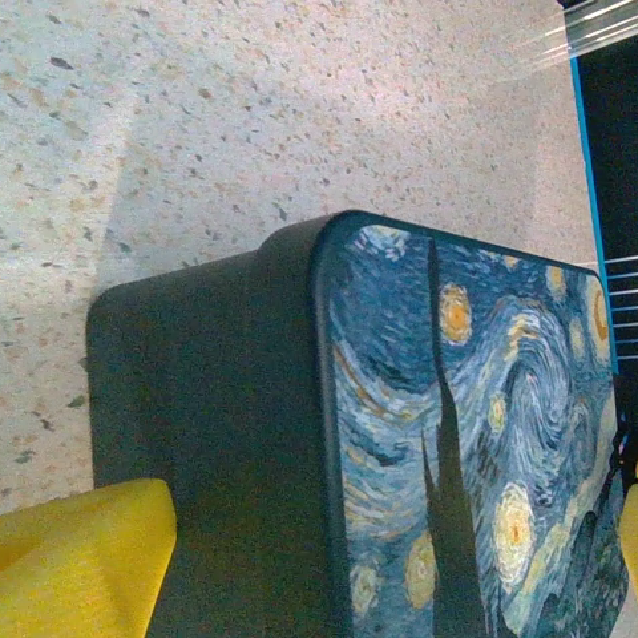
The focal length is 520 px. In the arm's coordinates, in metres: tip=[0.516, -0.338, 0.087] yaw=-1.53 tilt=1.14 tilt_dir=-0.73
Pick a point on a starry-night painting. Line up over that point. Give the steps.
Starry-night painting: at (476, 422)
Spot straight below the gripper: (396, 508)
Gap right in the image ≈ 0.022 m
Gap up in the image ≈ 0.016 m
Image right, in the arm's axes = (cos(yaw), sin(yaw)) = (cos(-1.53), sin(-1.53)) = (0.041, -0.999)
Image up, in the arm's axes = (-sin(yaw), cos(yaw)) = (0.999, 0.041)
Move = gap right × image right + gap up × image up = 0.022 × (0.041, -0.999) + 0.016 × (0.999, 0.041) = (0.017, -0.021) m
Goal = tip + move = (0.516, -0.338) + (0.017, -0.021) = (0.533, -0.359) m
Distance to move = √(0.017² + (-0.021)²) = 0.027 m
Lined up already (within 0.02 m)? 0.027 ≥ 0.02, so no
